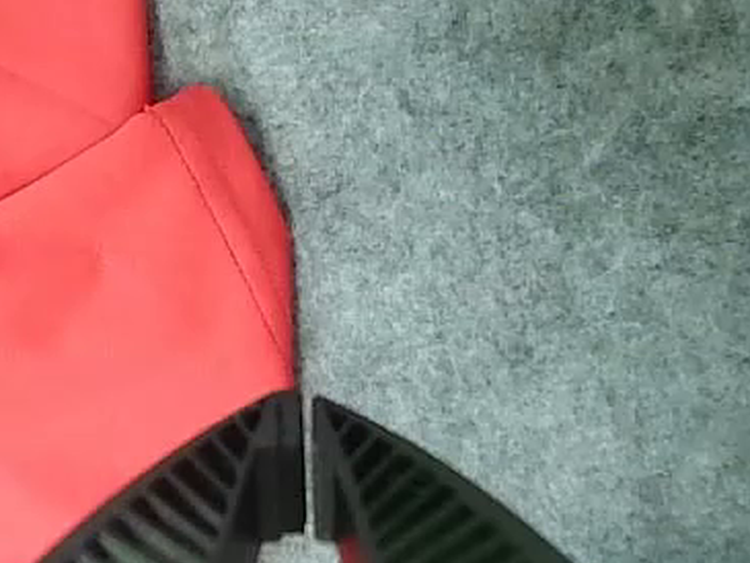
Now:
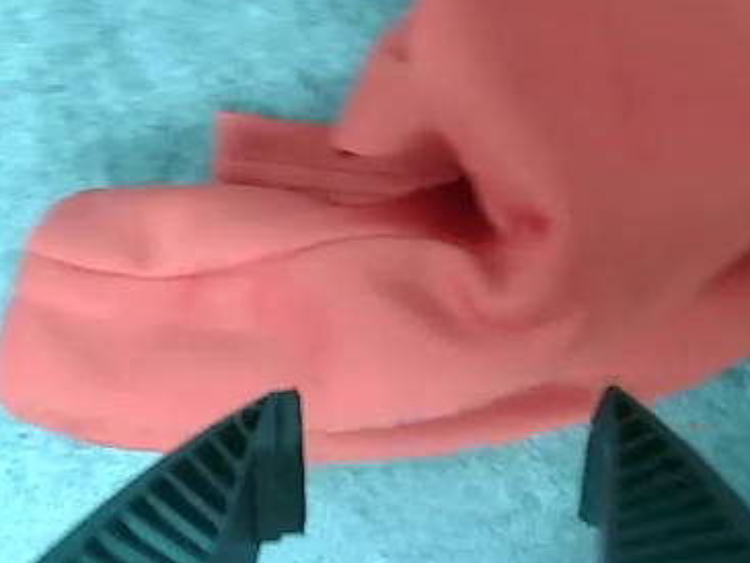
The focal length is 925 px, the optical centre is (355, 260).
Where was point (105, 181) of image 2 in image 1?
hidden
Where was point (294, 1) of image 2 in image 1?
[411, 20]
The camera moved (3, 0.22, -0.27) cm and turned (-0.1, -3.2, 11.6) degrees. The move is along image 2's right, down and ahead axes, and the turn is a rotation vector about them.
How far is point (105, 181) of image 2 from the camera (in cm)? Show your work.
In image 1: hidden, so can't triangulate
Depth ≈ 24.9 cm
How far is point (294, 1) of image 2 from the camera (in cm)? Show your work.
In image 1: (411, 20)
Lens distortion: small
Corrected for the turn = (411, 20) rotated by (0.1, 3.2, -11.6) degrees = (413, 6)
Shift in x = 413 − 294 = 119 px
Pixels from centre = 413 − 355 = 58 px
Depth = (focal length × move right − pixels from centre × move ahead) / shift = (925 × 3 − 58 × (-0.27)) / 119 = (2775 − (-15.66)) / 119 = 2790.66 / 119 = 23.5 cm
